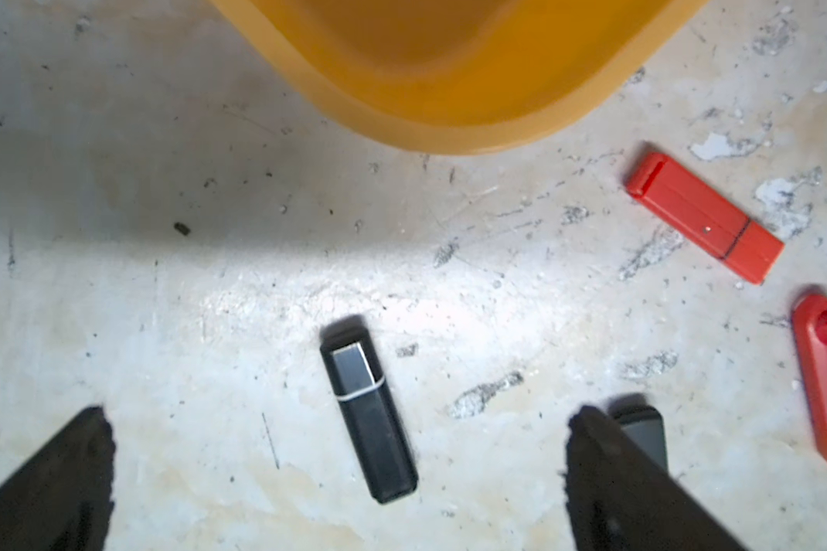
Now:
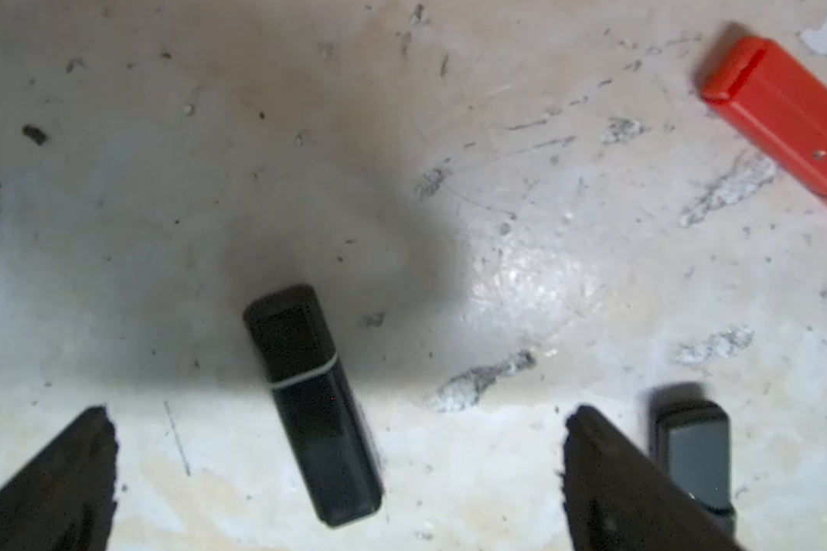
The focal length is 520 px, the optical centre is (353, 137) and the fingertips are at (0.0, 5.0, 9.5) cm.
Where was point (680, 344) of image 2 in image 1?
[626, 364]
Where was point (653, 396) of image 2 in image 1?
[610, 403]
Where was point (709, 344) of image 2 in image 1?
[647, 364]
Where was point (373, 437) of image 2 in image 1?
[410, 437]
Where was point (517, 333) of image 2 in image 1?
[509, 359]
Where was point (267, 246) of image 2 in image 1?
[334, 300]
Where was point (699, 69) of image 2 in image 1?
[623, 172]
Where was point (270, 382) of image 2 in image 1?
[337, 397]
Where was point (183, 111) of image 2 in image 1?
[279, 210]
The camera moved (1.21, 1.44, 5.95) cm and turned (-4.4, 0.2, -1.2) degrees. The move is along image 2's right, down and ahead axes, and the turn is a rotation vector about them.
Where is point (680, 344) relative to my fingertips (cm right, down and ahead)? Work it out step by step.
Same point in image 1: (626, 364)
Lens distortion: small
With the camera's turn undone = (626, 364) rotated by (4.4, -0.2, 1.2) degrees = (611, 323)
Parallax in x = 611 - 680 = -69 px
Pixels from centre = 611 - 353 = 258 px
Depth = (focal length · move right - pixels from centre · move ahead) / parallax = (520 · 1.21 - 258 · 5.95) / (-69) = (629.2 - 1535.1) / (-69) = -905.9 / (-69) = 13.1 cm
Right of the camera ≈ 8.2 cm
Down from the camera ≈ 4.9 cm
Offset = (right, down, depth) - fingertips = (8.2, 4.9, 13.1) - (0.0, 5.0, 9.5) = (8.2, -0.1, 3.6) cm
Would the fingertips close on that exact spot? no
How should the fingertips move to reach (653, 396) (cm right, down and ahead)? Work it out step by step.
Same point in image 1: (610, 403)
Lens distortion: small
With the camera's turn undone = (610, 403) rotated by (4.4, -0.2, 1.2) degrees = (594, 359)
Parallax in x = 594 - 653 = -59 px
Pixels from centre = 594 - 353 = 241 px
Depth = (focal length · move right - pixels from centre · move ahead) / parallax = (520 · 1.21 - 241 · 5.95) / (-59) = (629.2 - 1433.95) / (-59) = -804.75 / (-59) = 13.6 cm
Right of the camera ≈ 7.9 cm
Down from the camera ≈ 6.4 cm
Offset = (right, down, depth) - fingertips = (7.9, 6.4, 13.6) - (0.0, 5.0, 9.5) = (7.9, 1.4, 4.1) cm
Would the fingertips close on that exact spot? no
